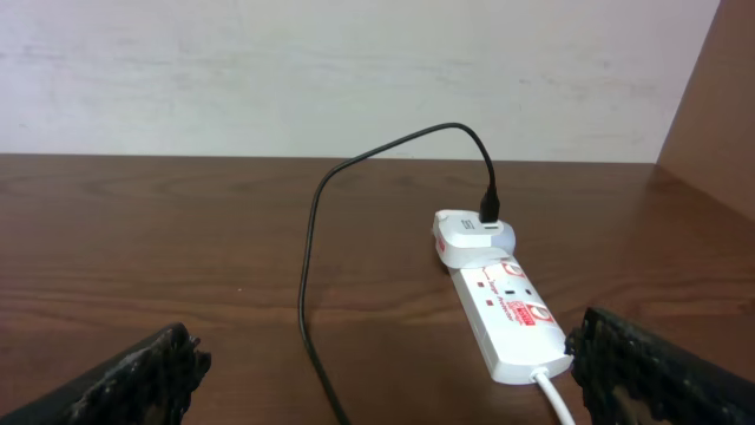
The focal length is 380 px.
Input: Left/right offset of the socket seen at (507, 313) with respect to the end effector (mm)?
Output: 105 millimeters right
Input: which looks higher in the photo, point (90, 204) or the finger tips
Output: Point (90, 204)
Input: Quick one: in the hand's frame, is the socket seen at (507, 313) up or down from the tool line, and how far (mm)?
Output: 128 millimeters down
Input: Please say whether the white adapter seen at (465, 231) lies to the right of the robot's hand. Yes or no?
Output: Yes
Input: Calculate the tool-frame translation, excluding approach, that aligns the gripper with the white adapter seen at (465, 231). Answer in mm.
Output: 80 millimeters right; 89 millimeters down
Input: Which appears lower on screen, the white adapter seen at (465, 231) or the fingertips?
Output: The fingertips
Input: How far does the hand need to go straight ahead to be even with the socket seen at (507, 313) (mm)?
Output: 170 millimeters
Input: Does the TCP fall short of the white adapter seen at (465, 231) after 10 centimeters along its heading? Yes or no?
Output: Yes
